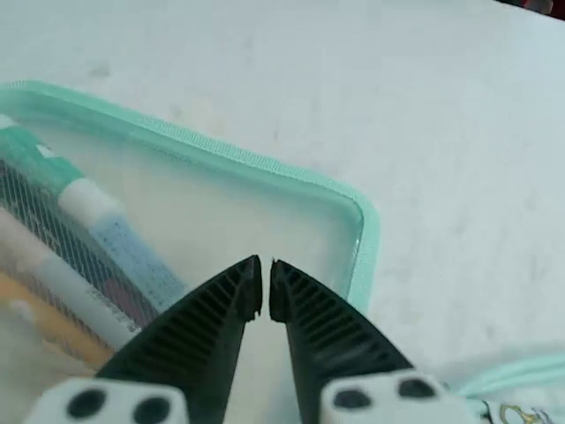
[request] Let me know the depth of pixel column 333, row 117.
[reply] roughly 26.0 cm
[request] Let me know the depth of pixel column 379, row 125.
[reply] roughly 26.2 cm
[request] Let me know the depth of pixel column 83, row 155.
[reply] roughly 21.7 cm
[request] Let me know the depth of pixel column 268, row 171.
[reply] roughly 22.7 cm
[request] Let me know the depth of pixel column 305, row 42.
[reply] roughly 29.9 cm
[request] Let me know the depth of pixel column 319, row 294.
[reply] roughly 11.2 cm
